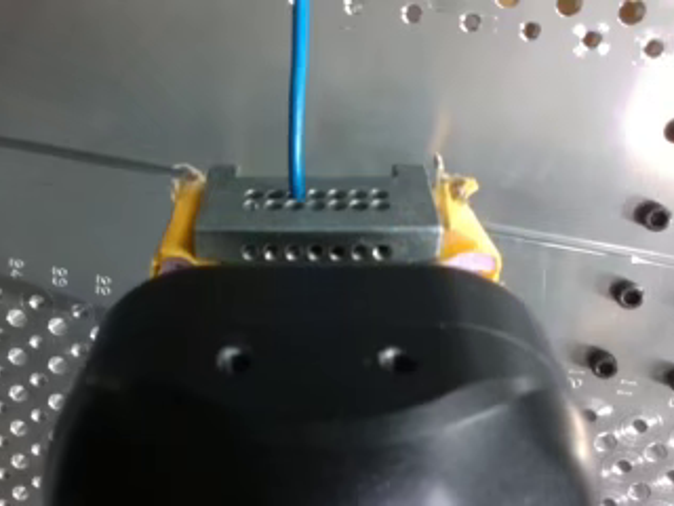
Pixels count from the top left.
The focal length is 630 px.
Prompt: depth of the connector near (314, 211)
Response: About 115 mm

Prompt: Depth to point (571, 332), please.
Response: About 252 mm

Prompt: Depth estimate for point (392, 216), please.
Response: About 114 mm

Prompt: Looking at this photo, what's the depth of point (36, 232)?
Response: About 265 mm

